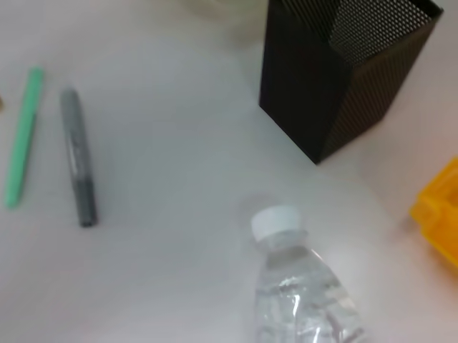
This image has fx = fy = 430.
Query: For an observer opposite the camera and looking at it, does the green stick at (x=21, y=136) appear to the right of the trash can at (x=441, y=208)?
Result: Yes
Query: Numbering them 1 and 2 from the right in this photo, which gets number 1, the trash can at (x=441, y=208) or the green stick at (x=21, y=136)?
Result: The trash can
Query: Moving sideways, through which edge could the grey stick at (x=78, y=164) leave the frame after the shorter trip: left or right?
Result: Left
